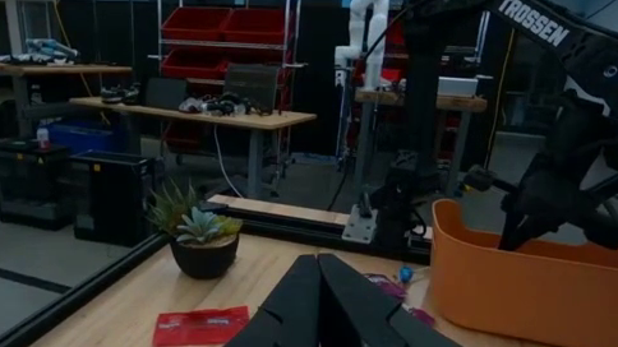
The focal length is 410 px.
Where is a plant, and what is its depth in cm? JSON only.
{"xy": [175, 203], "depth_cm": 58.5}
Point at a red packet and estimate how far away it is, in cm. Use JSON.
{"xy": [207, 327], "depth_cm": 48.5}
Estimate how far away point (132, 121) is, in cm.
329.4
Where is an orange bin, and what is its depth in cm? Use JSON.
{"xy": [575, 296], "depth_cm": 45.2}
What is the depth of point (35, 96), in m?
3.461
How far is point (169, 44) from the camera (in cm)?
352.7
